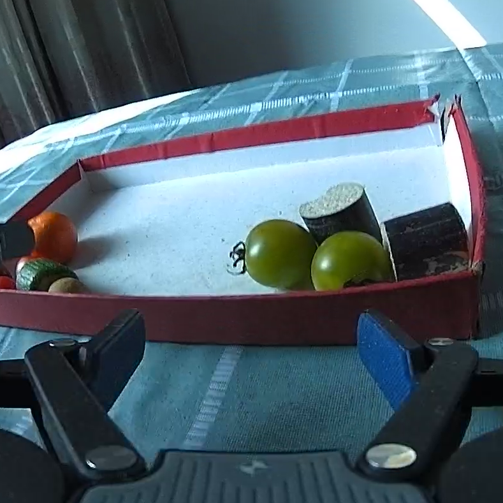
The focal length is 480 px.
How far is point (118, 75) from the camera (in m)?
1.279
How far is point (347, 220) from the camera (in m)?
0.221
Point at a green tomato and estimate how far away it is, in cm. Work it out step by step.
Pixel: (350, 257)
Edge pixels: (312, 265), (387, 252)
Apparent size = √((387 − 312)² + (265 − 252)²) = 76 px
Physical size ≈ 3.2 cm
Depth = focal length × physical size ÷ apparent size = 480 × 3.2 ÷ 76 = 20.2 cm
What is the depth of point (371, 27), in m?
1.076
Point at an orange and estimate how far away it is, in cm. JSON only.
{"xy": [53, 229], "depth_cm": 30.4}
